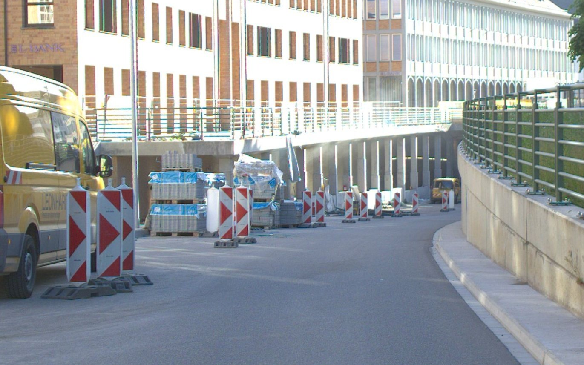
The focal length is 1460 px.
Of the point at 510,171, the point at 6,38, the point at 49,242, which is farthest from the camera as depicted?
the point at 6,38

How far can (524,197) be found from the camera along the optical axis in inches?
717

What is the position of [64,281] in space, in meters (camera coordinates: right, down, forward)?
(-2.85, 1.23, 18.29)

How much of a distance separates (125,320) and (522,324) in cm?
371

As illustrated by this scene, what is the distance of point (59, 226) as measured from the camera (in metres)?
16.5

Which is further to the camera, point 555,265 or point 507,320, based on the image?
point 555,265

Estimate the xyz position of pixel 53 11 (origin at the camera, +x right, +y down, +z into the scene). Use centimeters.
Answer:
(-1187, -844, 7252)

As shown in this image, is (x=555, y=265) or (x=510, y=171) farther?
(x=510, y=171)

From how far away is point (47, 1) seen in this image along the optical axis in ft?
220

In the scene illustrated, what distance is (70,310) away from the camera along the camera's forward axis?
47.9ft

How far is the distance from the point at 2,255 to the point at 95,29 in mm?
53003

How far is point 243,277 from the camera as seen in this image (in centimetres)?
1920

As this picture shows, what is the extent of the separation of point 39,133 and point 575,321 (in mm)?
6749

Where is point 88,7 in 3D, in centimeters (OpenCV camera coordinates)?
(-926, -792, 6635)

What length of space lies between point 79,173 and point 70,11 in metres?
50.0

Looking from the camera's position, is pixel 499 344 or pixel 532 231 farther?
pixel 532 231

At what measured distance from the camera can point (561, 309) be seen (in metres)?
13.5

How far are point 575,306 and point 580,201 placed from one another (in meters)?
1.75

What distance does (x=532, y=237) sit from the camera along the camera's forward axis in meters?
17.2

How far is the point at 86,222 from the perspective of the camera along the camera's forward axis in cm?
1620

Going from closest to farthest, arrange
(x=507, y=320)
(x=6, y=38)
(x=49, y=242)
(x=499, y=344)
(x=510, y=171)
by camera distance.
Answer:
(x=499, y=344)
(x=507, y=320)
(x=49, y=242)
(x=510, y=171)
(x=6, y=38)

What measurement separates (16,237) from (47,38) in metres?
52.3

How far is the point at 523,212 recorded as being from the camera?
59.7 ft
